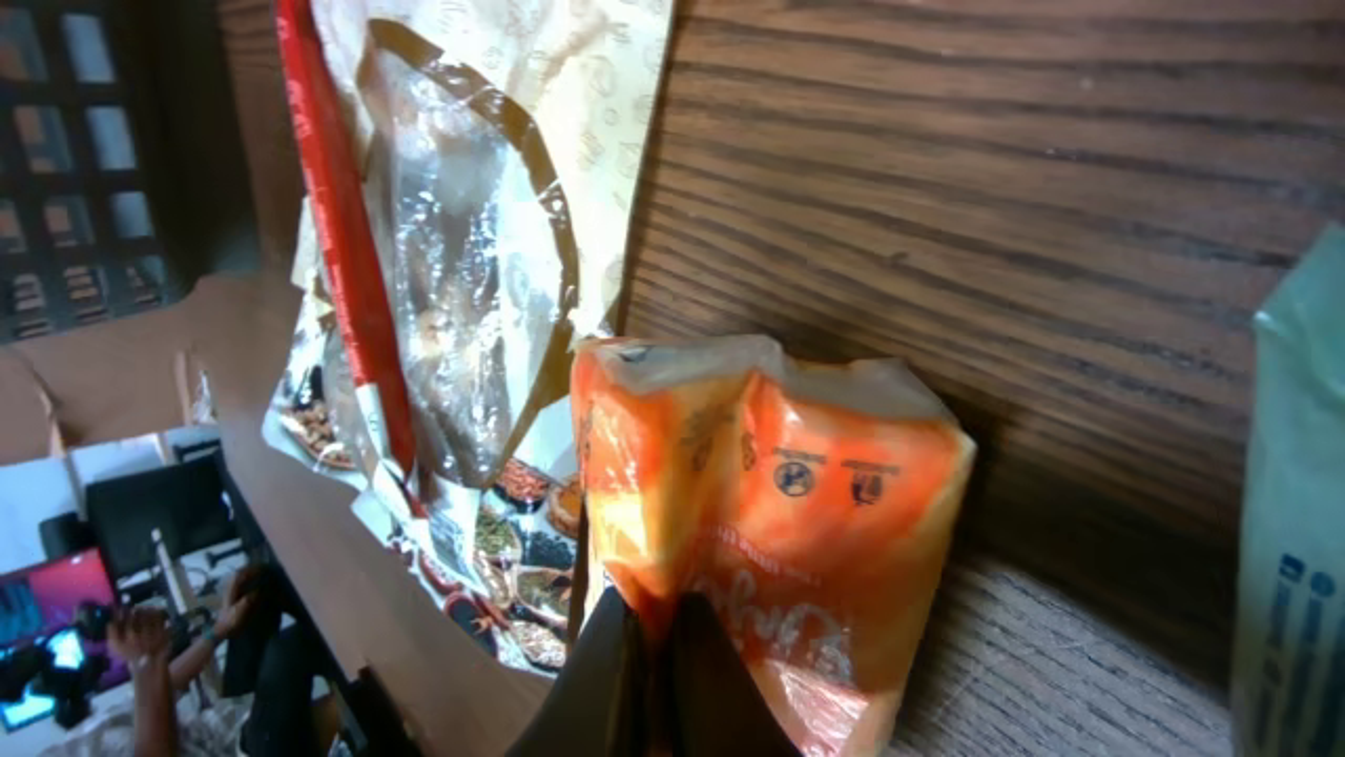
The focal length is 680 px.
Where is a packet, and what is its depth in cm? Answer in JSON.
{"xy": [778, 465], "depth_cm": 8.7}
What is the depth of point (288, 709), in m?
1.688
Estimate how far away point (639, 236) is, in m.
0.132
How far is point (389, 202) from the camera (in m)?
0.149
